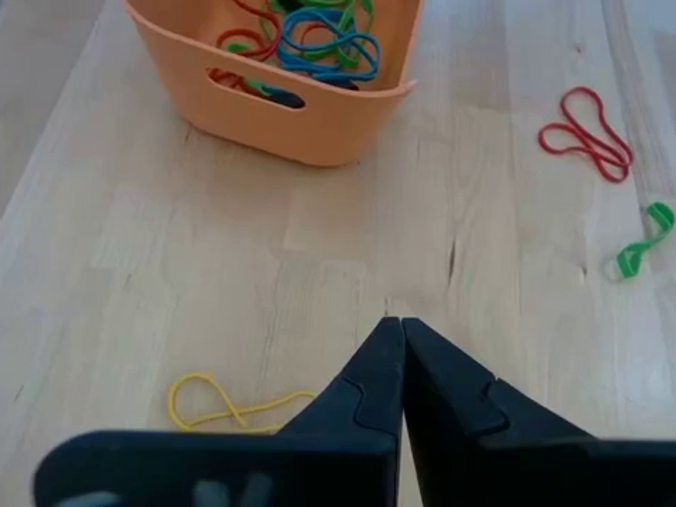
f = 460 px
how far is the spot at pixel column 524, row 414 from the spot at pixel column 82, row 279 in real life
Reply in plain English.

About 22.0 cm apart.

In this picture, how far from the camera is the spot at pixel column 524, row 414? Reply in plain English.

I'd estimate 6.1 cm.

Which is nearest the camera out of the spot at pixel column 392, row 165 and the spot at pixel column 148, row 382? Reply in plain English.

That's the spot at pixel column 148, row 382.

